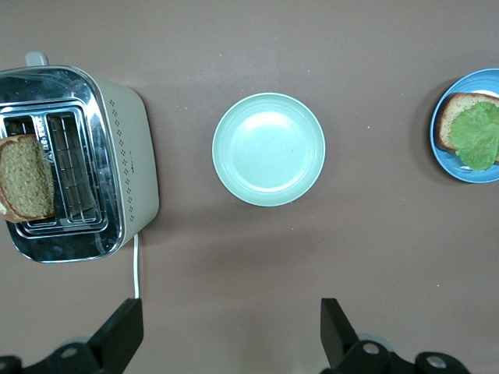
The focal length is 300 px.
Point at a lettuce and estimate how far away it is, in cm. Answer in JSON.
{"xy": [473, 134], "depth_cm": 50.6}
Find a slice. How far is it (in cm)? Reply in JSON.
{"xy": [26, 182], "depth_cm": 36.9}
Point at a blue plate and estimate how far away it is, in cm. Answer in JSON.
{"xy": [482, 81], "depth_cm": 53.2}
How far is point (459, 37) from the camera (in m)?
0.526
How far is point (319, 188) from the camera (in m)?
0.572
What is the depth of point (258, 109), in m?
0.533
